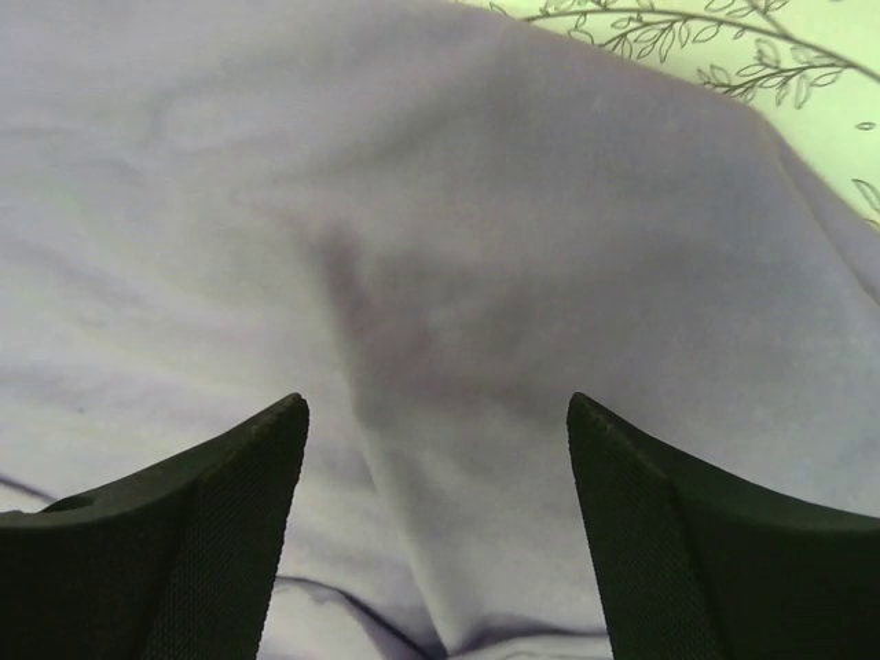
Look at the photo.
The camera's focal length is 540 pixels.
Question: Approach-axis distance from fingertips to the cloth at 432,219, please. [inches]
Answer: 1.9 in

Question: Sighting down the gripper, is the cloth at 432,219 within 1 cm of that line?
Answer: no

